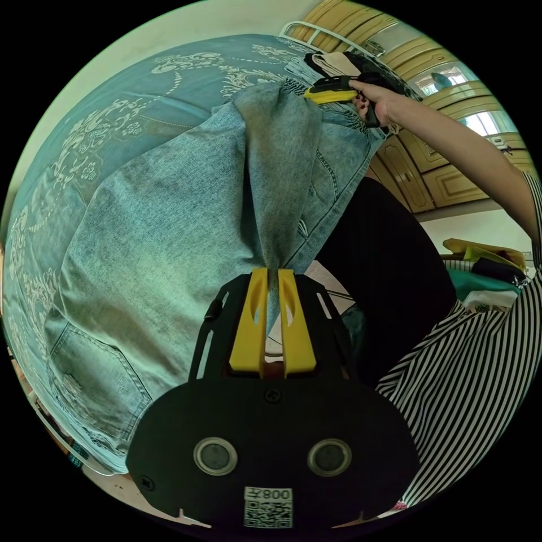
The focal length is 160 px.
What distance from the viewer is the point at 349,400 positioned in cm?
4.4

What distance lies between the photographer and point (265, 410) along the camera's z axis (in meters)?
0.043

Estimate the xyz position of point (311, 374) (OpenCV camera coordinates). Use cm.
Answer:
(1.8, 4.4, 6.2)

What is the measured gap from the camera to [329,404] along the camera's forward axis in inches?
1.73

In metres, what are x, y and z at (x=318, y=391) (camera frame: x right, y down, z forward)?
(0.017, 0.042, 0.048)

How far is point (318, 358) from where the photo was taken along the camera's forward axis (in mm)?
65

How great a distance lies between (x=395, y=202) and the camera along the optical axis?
29.7 cm

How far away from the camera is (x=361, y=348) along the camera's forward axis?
1.055ft

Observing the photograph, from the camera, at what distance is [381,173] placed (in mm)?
1295

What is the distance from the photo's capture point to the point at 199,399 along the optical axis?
44 millimetres

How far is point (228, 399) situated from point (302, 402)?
0.026 m

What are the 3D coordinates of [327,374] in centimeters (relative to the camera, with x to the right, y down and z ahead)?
(2.4, 4.2, 5.8)

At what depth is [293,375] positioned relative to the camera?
62 millimetres
